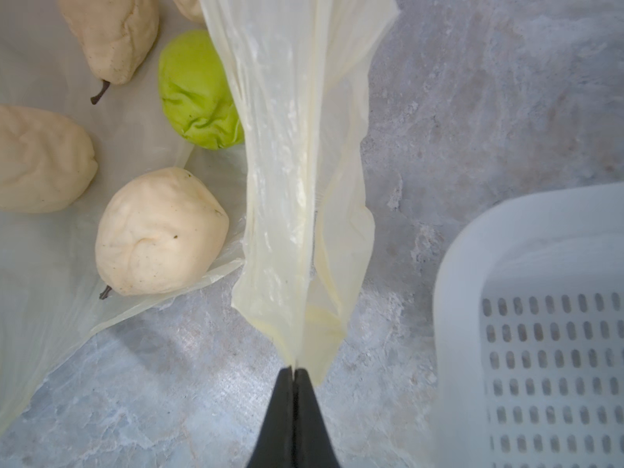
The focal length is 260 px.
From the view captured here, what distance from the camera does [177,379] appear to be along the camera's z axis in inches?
7.81

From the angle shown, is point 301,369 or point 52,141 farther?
point 52,141

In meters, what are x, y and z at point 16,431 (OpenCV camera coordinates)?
(-0.243, 0.152, 0.201)

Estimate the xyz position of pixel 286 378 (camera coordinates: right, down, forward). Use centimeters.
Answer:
(-0.9, 4.5, 8.8)

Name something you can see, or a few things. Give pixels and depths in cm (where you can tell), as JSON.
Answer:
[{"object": "green pear", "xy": [198, 92], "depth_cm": 16.1}, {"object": "white perforated basket", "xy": [548, 242]}]

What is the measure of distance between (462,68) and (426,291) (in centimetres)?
16.0

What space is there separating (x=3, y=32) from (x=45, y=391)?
1.008 ft

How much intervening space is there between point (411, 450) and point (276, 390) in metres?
0.161

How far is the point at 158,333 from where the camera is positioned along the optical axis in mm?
202

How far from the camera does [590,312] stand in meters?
0.188

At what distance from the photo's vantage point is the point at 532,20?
0.206 meters

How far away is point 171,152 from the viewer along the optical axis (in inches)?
8.35

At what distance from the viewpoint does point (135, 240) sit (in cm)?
13.9

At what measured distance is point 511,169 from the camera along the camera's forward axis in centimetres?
19.8

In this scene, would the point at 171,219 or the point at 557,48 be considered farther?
the point at 557,48

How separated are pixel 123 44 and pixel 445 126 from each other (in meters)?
0.250

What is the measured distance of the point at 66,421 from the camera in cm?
20.0

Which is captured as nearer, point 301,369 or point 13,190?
point 301,369
